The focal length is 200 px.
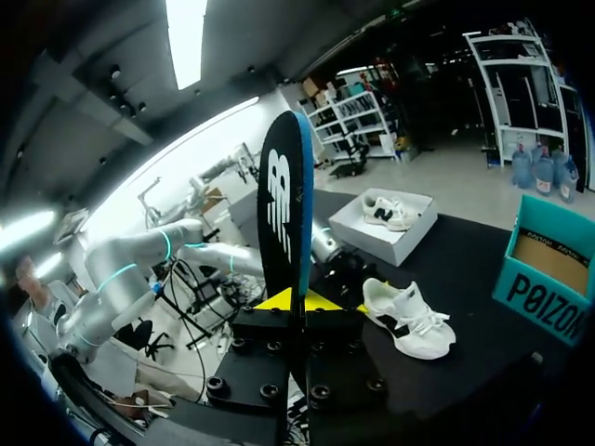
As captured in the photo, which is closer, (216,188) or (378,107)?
(378,107)

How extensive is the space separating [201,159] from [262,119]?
6.073 ft

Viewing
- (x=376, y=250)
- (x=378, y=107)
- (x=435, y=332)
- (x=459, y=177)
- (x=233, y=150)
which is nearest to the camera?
(x=435, y=332)

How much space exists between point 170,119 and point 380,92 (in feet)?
15.283

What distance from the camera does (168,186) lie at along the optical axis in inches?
155.24

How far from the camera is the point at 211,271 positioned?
7.431 feet

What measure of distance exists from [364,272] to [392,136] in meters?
3.429

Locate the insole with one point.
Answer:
(284, 214)

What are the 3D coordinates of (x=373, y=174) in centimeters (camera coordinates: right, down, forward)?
(135.1, -81.7, 335.7)

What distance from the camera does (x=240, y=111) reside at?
4.300 metres

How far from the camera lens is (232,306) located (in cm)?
180.3

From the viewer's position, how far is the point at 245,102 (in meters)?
4.219

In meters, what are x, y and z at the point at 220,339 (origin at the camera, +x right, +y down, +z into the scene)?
(-0.790, 1.219, 1.603)

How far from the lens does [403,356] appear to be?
33.4cm

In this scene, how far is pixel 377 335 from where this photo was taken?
422 mm

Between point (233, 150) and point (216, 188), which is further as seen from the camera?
point (216, 188)

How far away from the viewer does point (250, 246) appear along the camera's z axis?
4.230 ft

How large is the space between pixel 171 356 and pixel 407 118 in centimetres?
528.8
